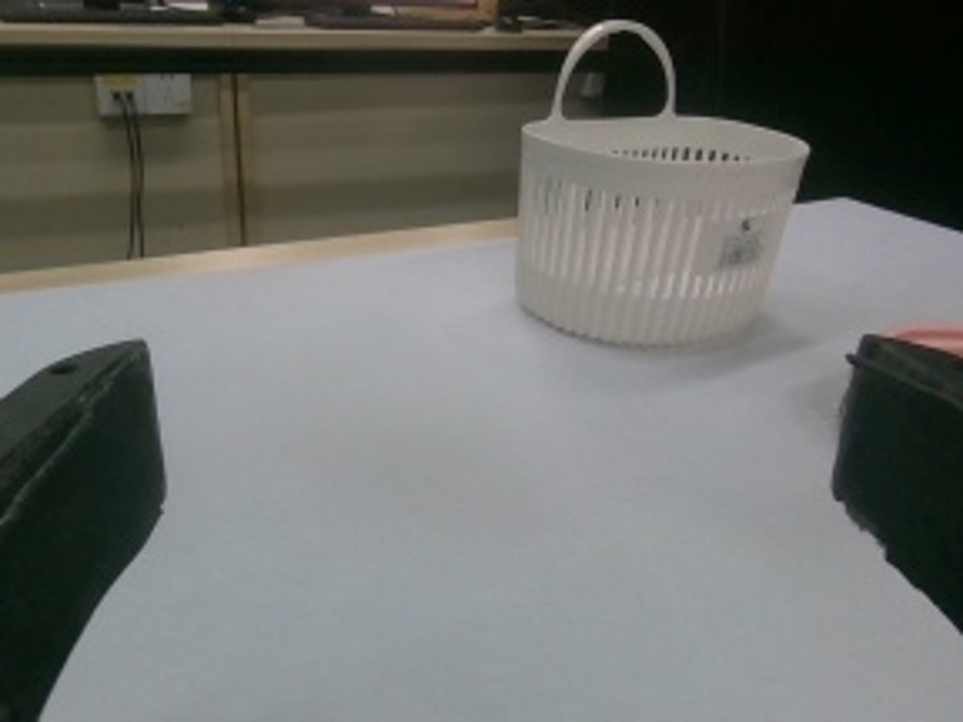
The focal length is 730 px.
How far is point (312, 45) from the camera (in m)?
1.413
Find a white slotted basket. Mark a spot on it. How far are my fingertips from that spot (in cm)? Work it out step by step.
Where the fingertips would meet: at (486, 369), depth ≈ 11.4 cm
White slotted basket: at (653, 195), depth ≈ 34.9 cm
Ahead = object depth - fingertip depth = 34.9 - 11.4 = 23.5 cm
Right of the fingertips ≈ 10.0 cm
Down from the fingertips ≈ -6.8 cm
Distance = √(ahead² + right² + down²) = √(23.5² + 10.0² + (-6.8)²) = 26.4 cm
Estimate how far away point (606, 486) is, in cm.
28.2
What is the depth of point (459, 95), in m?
1.644
